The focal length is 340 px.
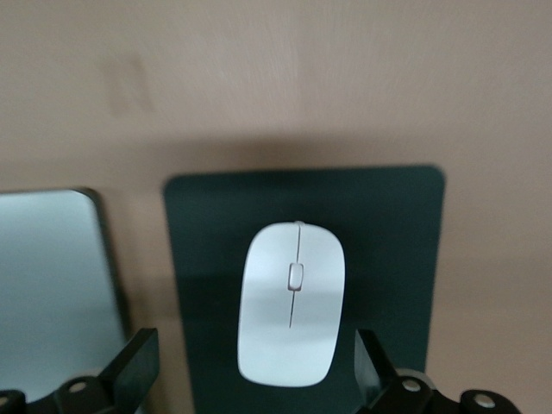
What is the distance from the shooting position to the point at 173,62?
6.89 inches

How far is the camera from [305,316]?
0.671 feet

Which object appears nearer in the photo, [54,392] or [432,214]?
[54,392]

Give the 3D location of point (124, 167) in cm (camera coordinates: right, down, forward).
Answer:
(-8.8, -2.5, 19.0)

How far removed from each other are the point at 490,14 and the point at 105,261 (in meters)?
0.250

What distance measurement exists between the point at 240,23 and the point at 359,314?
18.6 centimetres

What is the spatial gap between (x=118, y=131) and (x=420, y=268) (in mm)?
197

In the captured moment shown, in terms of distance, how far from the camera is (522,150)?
19.0 cm

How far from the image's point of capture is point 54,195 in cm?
18.7

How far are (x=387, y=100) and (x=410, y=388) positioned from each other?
141mm

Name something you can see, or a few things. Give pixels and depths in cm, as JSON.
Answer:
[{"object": "grey laptop", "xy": [52, 285], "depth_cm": 20.0}, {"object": "mouse", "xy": [291, 302], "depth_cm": 20.2}, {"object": "black mat", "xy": [392, 249], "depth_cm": 20.6}]

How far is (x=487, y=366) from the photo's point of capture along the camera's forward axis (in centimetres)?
23.3

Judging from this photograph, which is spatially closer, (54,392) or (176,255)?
(54,392)

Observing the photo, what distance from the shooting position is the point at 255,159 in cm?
19.0

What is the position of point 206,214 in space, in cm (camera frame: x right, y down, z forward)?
(-4.3, 0.2, 19.9)

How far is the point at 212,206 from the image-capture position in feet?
0.648

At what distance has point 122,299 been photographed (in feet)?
0.695

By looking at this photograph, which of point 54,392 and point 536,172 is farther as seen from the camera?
point 536,172
